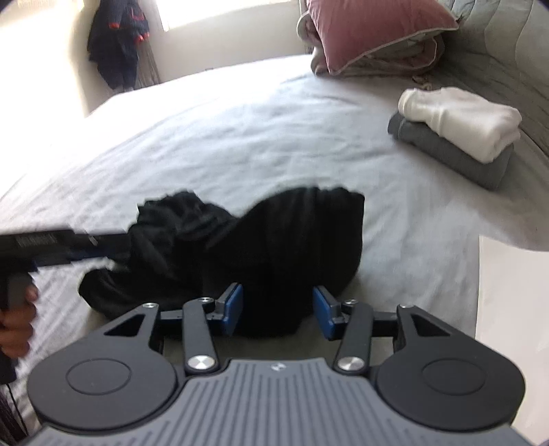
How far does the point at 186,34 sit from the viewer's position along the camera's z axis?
1.905 meters

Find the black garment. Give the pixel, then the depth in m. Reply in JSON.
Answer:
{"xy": [260, 240], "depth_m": 0.153}

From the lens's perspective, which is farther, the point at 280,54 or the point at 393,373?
the point at 280,54

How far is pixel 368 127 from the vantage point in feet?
1.346

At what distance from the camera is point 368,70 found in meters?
0.691

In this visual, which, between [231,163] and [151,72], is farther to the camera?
[151,72]

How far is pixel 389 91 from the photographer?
55.6 centimetres

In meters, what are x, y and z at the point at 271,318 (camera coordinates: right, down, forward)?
(-0.004, 0.059, 0.158)

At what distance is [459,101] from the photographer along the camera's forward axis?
28.8 centimetres

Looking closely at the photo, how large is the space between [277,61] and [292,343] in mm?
1360

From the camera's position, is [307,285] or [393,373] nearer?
[393,373]

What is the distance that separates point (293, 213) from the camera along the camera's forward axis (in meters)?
0.166

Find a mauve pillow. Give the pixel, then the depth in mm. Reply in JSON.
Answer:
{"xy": [373, 31], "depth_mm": 476}

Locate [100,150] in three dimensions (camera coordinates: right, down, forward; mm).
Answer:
(-543, -236, 625)

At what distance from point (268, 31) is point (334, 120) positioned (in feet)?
7.095

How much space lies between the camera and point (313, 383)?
50mm

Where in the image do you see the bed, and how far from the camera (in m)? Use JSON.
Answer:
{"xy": [240, 130], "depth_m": 0.489}

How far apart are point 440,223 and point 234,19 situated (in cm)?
258.1

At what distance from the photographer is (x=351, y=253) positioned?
0.166 m

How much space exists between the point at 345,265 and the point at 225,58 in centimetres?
262.5
